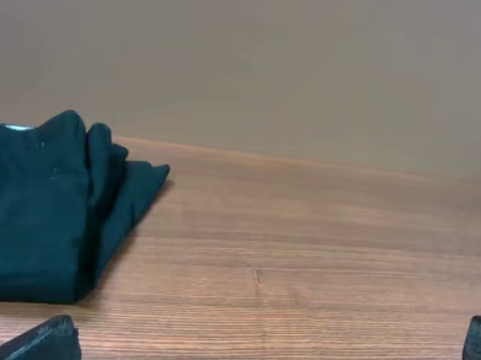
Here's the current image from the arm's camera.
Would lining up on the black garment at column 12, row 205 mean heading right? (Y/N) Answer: N.
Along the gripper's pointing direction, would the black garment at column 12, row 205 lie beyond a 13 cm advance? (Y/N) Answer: Y.
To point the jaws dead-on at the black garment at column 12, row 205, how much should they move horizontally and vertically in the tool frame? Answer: Left: 22.1 cm, down: 8.3 cm.
